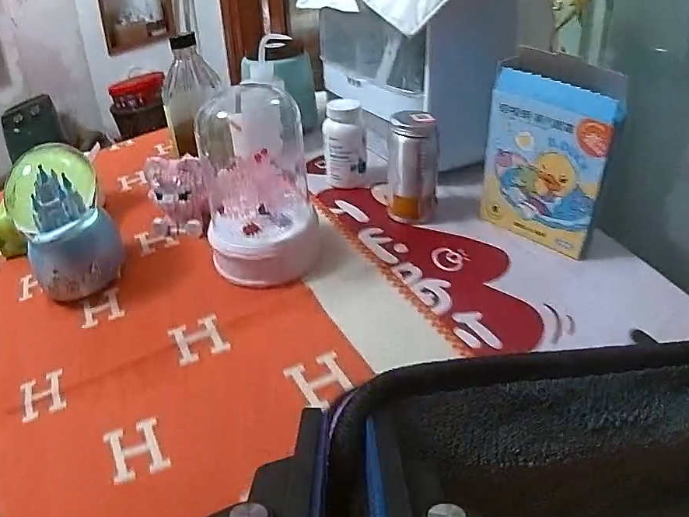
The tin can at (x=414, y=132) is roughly 51mm across.
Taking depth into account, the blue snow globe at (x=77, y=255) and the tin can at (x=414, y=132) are 348mm apart.
